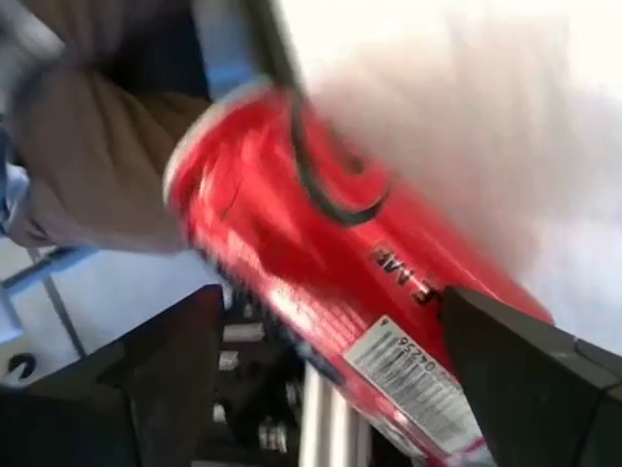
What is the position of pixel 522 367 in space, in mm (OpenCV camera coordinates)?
(38, 24, 77)

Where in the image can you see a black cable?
[302,156]

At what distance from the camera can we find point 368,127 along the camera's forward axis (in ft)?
0.542

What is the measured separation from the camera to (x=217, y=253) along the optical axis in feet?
0.381

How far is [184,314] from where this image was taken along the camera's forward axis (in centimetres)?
8.2

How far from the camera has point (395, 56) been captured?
15.1cm

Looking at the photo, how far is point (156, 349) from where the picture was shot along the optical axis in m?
0.068

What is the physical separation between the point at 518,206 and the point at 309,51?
0.322 ft

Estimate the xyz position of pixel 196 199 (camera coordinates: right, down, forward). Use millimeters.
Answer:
(-31, -9, 114)

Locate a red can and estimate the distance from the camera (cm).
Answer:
[327, 286], 11.2 cm

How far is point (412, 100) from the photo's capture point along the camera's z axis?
15.5cm

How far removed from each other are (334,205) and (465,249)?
4.0 cm

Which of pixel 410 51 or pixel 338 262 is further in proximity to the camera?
pixel 410 51

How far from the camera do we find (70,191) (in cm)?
31.2

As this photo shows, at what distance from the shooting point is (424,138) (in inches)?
6.24

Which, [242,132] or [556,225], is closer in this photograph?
[242,132]

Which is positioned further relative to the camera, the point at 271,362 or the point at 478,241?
the point at 271,362

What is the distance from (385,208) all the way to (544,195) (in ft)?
0.236

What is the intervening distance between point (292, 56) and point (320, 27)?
16 millimetres
